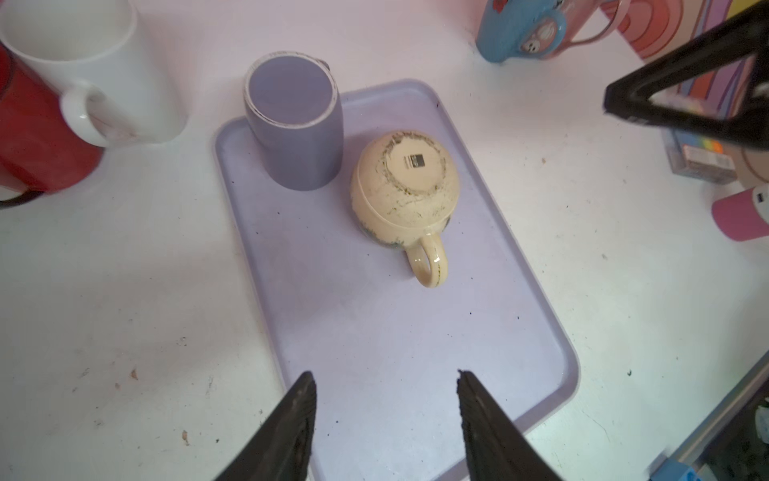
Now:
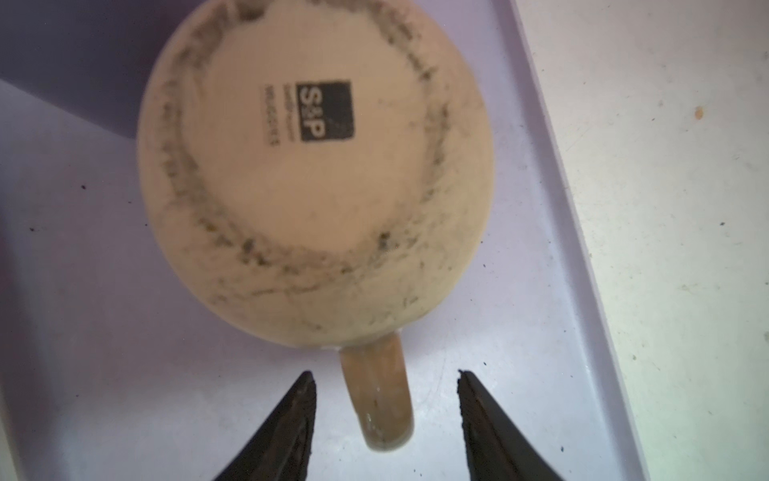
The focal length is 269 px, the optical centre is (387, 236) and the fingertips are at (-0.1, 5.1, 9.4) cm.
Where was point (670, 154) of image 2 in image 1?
[535, 178]
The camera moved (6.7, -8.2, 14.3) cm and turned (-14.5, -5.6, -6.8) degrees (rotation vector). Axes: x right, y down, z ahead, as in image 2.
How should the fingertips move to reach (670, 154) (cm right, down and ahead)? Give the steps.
Match in image 1: (535, 178)
Lens distortion: small
Corrected for the turn = (535, 178) rotated by (14.5, 5.6, 6.8) degrees = (598, 118)
Shift in x = 598 − 670 = -72 px
Pixels from centre = 598 − 387 = 211 px
Depth = (focal length × move right − pixels from centre × move ahead) / shift = (269 × 6.7 − 211 × 14.3) / (-72) = (1802.3 − 3017.3) / (-72) = -1215 / (-72) = 16.9 cm
Right of the camera ≈ 17.8 cm
Down from the camera ≈ -4.8 cm
Offset = (right, down, depth) − fingertips = (17.8, -4.8, 16.9) − (-0.1, 5.1, 9.4) = (17.9, -9.9, 7.5) cm
Is that point where the fingertips would close? no
